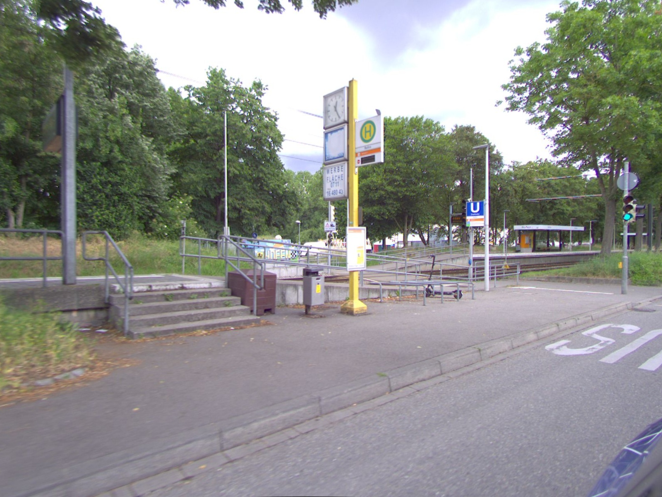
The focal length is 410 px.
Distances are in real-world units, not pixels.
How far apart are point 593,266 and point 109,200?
2205 cm

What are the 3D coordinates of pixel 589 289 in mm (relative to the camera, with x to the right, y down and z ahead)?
(9321, 1429, 15473)

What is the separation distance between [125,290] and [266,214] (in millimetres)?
20086

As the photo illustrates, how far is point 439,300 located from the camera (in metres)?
11.2

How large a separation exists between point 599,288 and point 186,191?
21.7 m

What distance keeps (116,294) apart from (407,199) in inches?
1105

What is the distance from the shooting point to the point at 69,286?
6.47 m

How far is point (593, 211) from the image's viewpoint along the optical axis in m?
60.5

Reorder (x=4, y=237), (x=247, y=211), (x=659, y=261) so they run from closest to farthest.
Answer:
(x=4, y=237) → (x=659, y=261) → (x=247, y=211)

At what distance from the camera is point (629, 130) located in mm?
16854

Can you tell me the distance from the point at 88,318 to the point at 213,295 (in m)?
2.14

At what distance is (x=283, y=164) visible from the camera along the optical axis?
29227mm

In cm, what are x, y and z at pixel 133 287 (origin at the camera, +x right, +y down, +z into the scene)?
(-352, 66, 714)

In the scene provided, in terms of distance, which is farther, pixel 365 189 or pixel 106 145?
pixel 365 189

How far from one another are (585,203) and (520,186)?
2086cm

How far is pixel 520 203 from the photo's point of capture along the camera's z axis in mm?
49244

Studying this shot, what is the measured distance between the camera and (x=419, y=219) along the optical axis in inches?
1402

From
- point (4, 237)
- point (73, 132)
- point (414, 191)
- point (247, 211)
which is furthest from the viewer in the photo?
point (414, 191)

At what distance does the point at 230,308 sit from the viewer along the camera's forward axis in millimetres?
7257

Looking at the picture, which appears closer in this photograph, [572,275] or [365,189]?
[572,275]

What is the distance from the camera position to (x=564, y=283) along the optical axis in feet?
59.3

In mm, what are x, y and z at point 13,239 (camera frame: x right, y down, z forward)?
(-12747, -353, 15771)

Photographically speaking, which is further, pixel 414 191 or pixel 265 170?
pixel 414 191
